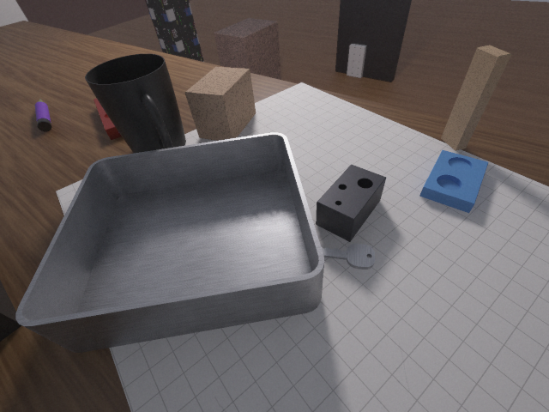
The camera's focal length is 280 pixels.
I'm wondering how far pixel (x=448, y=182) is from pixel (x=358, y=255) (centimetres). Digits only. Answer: 13
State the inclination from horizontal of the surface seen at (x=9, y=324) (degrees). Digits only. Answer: 90
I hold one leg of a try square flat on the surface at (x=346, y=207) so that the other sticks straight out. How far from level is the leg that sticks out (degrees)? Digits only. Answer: 90
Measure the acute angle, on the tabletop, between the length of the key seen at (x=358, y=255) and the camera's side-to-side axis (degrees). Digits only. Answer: 11
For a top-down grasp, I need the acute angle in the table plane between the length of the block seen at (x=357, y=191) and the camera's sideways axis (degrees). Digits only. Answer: 52
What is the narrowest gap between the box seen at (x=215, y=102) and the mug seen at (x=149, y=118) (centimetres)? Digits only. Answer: 1
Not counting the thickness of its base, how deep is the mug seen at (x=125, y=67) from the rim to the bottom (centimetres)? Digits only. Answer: 10
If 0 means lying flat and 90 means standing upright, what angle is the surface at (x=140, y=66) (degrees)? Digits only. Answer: 88
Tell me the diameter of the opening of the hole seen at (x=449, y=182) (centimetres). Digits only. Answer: 2
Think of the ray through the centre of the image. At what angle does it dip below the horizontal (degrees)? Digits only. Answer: 46
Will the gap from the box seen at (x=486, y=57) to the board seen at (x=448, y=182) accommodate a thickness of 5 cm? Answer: no
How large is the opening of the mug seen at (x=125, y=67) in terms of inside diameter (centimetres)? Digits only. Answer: 8
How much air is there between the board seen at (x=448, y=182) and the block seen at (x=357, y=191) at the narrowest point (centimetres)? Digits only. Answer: 4
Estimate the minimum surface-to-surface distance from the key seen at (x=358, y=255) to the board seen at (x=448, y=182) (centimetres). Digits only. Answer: 9
